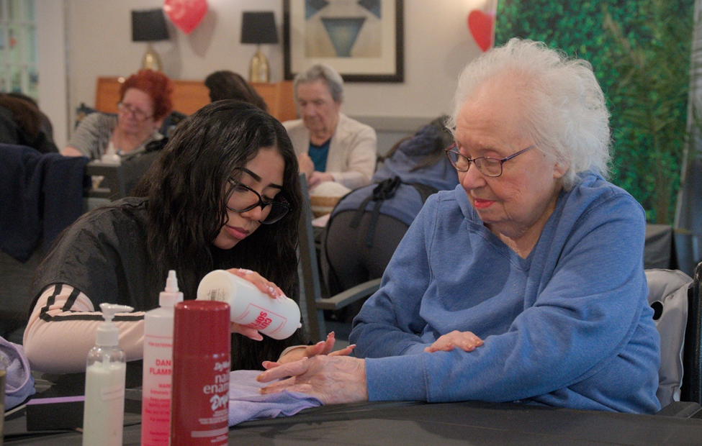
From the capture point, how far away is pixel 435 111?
627 cm

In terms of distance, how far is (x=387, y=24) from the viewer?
6266mm

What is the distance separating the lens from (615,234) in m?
1.35

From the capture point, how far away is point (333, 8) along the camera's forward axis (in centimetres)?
640

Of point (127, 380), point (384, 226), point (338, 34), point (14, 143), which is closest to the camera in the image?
point (127, 380)

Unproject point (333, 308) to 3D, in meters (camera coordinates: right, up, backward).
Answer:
(-0.06, -0.28, -2.37)

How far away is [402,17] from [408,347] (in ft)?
16.9

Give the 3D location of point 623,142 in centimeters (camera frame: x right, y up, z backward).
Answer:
(182, 54, -485)

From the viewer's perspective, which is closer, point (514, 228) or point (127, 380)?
point (127, 380)

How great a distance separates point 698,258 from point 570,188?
294cm

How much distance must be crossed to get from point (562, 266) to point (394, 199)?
1.63m

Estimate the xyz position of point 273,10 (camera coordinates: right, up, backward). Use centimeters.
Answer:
(-71, 194, -662)

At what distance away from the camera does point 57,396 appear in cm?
116

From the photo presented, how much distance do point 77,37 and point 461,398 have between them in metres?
7.12

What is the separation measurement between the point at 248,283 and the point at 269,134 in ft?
1.89

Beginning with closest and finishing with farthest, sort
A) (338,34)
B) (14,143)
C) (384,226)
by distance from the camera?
1. (384,226)
2. (14,143)
3. (338,34)

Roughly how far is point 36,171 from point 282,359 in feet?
6.03

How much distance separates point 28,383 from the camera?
1146 mm

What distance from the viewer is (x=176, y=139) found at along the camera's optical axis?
5.04 ft

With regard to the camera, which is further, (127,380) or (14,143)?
(14,143)

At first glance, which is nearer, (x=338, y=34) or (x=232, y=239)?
(x=232, y=239)

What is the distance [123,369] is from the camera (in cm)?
84

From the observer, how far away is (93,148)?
15.3 feet
